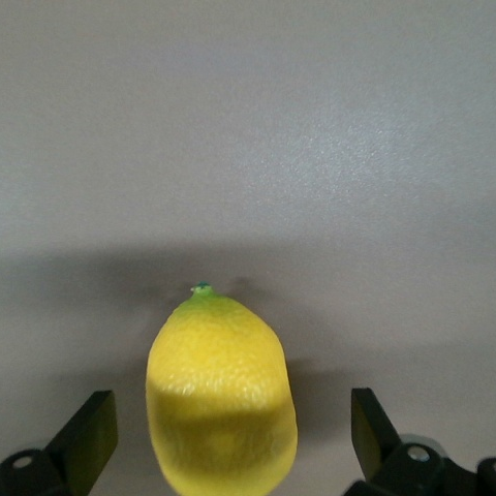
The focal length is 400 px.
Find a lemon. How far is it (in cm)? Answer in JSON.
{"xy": [222, 428], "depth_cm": 13.8}
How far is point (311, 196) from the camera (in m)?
0.191
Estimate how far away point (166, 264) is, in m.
0.194
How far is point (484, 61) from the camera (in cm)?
18.6
